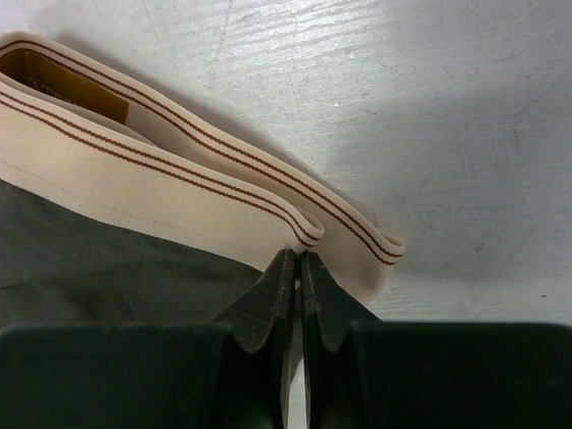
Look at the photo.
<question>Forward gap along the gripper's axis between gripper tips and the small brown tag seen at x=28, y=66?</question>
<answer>4.3 centimeters.</answer>
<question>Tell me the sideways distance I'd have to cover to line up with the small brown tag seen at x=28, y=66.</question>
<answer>9.1 centimeters to the left.</answer>
